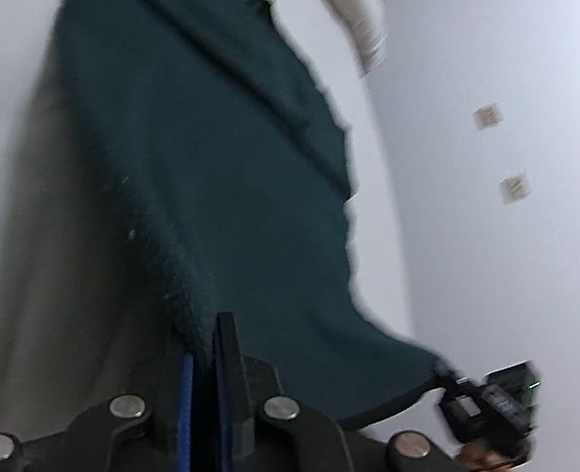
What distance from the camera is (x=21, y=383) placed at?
0.14 m

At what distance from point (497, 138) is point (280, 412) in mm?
1587

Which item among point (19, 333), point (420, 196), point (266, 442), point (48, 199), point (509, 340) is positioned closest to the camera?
point (266, 442)

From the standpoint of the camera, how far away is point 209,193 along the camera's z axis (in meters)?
0.28

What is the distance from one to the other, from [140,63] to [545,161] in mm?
1476

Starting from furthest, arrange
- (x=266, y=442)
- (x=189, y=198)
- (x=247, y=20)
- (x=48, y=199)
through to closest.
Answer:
(x=247, y=20), (x=189, y=198), (x=48, y=199), (x=266, y=442)

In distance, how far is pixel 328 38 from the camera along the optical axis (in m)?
0.77

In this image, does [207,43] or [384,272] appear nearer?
[207,43]

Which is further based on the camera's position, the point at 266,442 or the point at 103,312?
the point at 103,312

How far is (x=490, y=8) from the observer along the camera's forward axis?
148.6 cm

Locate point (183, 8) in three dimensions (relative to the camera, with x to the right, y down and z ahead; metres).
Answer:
(-0.078, -0.181, 0.300)

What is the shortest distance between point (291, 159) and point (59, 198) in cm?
26.4

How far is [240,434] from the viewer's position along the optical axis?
0.07 metres

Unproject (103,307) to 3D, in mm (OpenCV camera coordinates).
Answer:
(-88, 35, 190)

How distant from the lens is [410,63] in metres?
1.63

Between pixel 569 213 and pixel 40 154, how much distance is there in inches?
59.80

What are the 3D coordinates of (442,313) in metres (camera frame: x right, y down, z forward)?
(0.528, 0.263, 1.388)

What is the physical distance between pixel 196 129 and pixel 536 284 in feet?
4.41

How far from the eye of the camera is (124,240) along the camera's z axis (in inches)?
8.28

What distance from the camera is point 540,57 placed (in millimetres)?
1365

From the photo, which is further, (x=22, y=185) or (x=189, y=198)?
(x=189, y=198)

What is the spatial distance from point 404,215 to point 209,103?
1.31m

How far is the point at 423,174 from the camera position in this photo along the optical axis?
4.998ft
